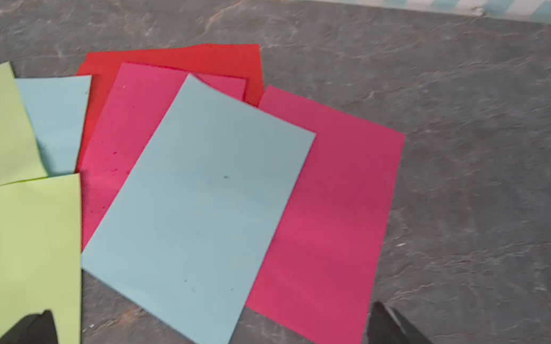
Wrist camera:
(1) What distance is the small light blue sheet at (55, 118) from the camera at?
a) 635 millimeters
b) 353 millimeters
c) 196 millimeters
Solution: b
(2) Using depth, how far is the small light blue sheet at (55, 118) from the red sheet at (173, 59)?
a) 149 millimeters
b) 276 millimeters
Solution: a
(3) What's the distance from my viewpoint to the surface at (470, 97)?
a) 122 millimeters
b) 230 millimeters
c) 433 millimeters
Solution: c
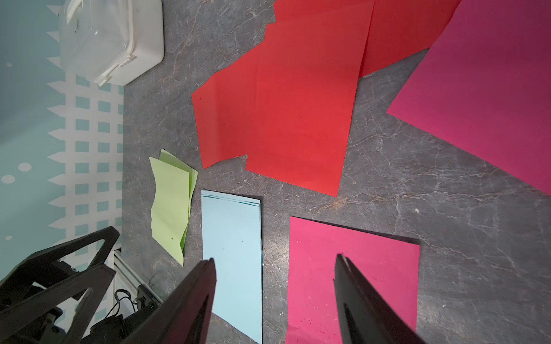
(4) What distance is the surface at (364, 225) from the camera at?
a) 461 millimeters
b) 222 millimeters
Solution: b
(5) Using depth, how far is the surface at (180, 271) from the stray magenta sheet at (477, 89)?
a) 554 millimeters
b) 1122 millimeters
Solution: a
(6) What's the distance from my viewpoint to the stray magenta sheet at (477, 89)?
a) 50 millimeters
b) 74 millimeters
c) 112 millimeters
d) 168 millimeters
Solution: d
